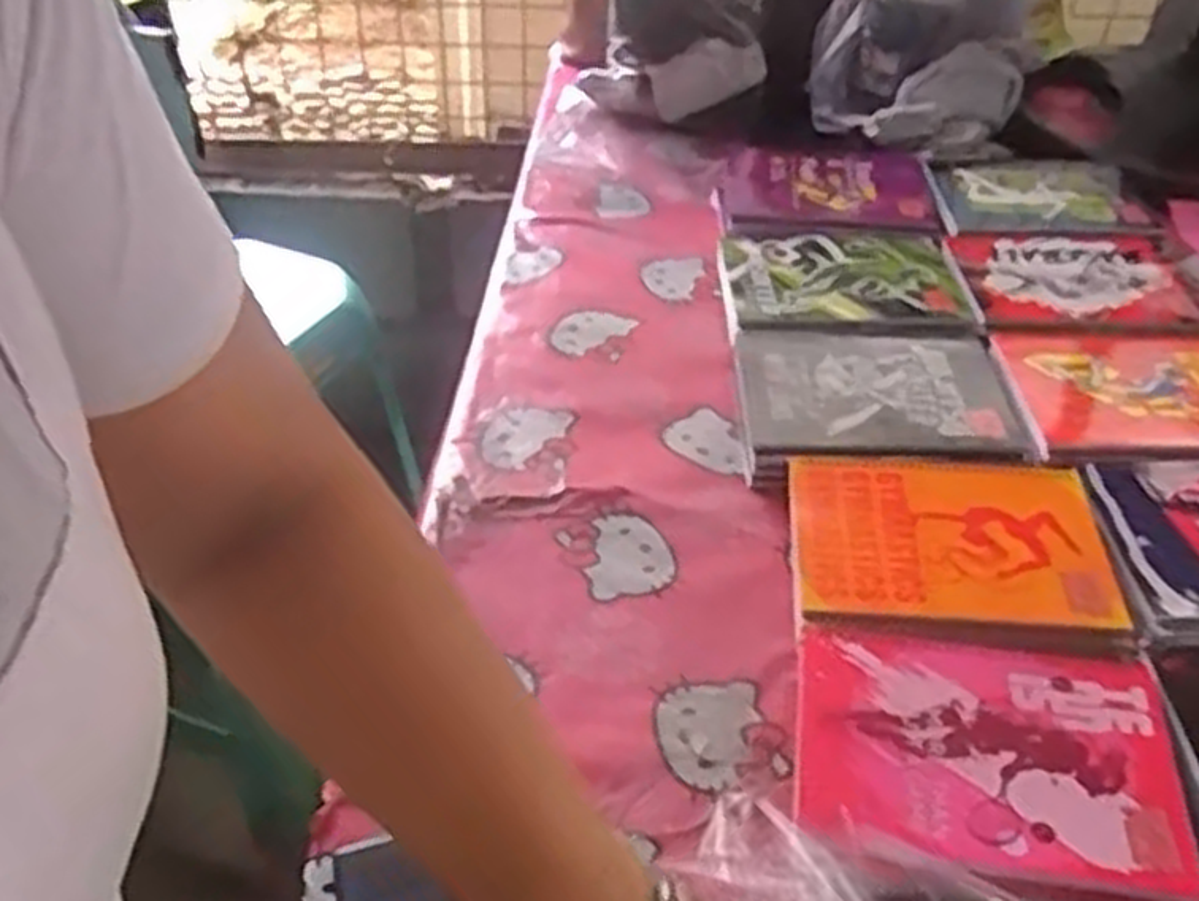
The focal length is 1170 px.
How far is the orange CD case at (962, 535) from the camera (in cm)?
76.9
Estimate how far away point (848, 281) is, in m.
1.02
